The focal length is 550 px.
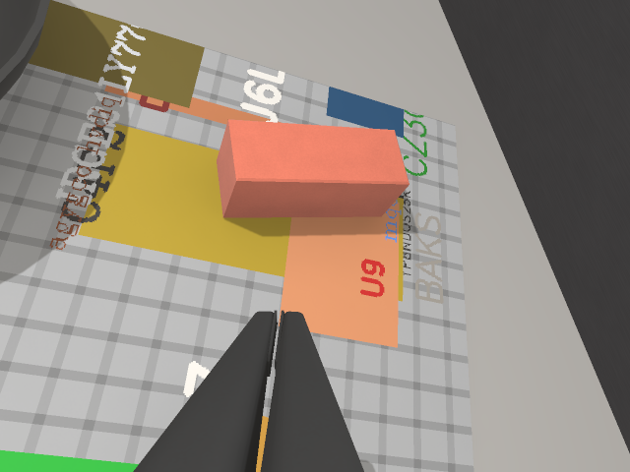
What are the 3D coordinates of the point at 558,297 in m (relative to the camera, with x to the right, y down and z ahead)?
(0.138, 0.035, 0.304)

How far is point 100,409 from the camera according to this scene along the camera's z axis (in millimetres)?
208

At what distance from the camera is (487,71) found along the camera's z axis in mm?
804

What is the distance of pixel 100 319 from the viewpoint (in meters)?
0.222

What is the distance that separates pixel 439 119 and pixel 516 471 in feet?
0.665

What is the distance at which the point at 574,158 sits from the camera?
668 millimetres

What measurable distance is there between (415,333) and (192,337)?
0.105 metres

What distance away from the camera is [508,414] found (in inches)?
10.27

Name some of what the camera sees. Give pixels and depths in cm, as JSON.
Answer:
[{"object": "block", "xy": [308, 170], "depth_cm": 24.3}]

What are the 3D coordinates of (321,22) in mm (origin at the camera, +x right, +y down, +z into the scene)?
(4, -134, 343)

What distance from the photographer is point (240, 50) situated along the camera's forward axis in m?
0.311

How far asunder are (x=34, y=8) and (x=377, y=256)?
184mm

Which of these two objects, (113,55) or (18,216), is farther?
(113,55)

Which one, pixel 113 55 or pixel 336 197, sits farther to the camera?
pixel 113 55

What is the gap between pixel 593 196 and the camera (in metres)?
0.647

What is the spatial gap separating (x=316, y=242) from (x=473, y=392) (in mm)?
105

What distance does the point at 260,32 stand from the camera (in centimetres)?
32.2
